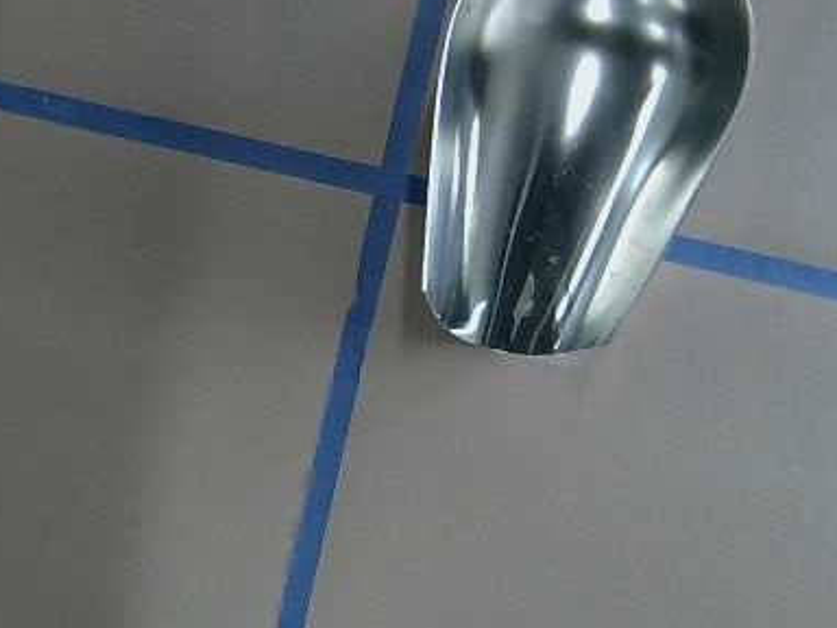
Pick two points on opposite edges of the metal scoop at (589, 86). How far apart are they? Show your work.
Actual span ≈ 9.1 cm
Endpoints: (446, 51), (727, 121)
Span in the image = √((727 - 446)² + (121 - 51)²) = 290 px
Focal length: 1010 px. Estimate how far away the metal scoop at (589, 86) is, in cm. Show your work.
Depth = focal length · actual span / span in the image = 1010 · 9.1 / 290 = 31.7 cm
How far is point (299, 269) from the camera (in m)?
0.356
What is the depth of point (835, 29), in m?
0.356
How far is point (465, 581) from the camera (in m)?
0.360
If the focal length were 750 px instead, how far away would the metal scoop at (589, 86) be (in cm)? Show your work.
Depth = focal length · actual span / span in the image = 750 · 9.1 / 290 = 23.5 cm
